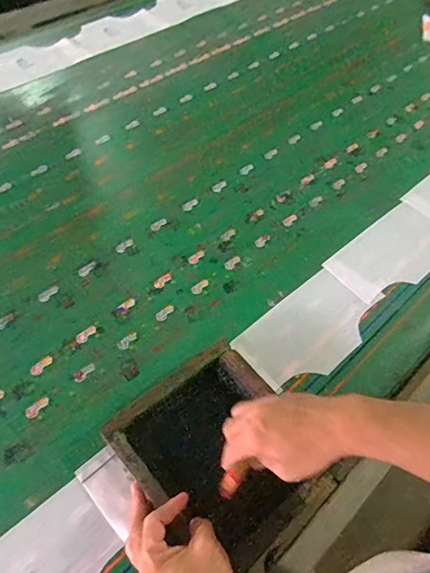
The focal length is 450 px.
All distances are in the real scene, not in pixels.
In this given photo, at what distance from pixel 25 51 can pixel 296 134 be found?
27.97 inches

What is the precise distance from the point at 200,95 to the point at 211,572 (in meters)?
0.981

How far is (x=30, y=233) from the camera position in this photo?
81.5cm

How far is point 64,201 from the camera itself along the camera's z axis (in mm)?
867

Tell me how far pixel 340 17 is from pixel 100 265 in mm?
1060

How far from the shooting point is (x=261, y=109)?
42.24 inches

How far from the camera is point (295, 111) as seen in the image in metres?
1.060

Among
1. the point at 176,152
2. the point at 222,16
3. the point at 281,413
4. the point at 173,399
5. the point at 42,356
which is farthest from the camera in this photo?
the point at 222,16

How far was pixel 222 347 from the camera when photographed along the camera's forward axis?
63.0cm

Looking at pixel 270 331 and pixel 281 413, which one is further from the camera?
pixel 270 331

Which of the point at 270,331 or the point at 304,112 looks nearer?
the point at 270,331

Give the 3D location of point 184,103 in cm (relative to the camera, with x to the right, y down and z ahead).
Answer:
(-7.0, -42.4, 106.9)

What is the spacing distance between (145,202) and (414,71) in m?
0.836

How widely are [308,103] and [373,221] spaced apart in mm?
371

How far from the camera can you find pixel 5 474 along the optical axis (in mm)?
579

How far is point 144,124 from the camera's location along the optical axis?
3.299 feet

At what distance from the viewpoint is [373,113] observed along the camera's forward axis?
42.01 inches

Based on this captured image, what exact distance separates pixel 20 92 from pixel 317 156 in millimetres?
697

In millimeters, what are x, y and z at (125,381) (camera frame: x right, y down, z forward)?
(-130, 139, 656)

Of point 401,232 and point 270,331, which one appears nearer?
point 270,331

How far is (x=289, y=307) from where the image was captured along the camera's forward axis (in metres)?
0.749

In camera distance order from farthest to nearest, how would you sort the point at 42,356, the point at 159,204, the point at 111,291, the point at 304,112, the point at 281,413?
the point at 304,112
the point at 159,204
the point at 111,291
the point at 42,356
the point at 281,413

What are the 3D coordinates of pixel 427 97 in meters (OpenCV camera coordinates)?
(0.526, -0.468, 1.116)
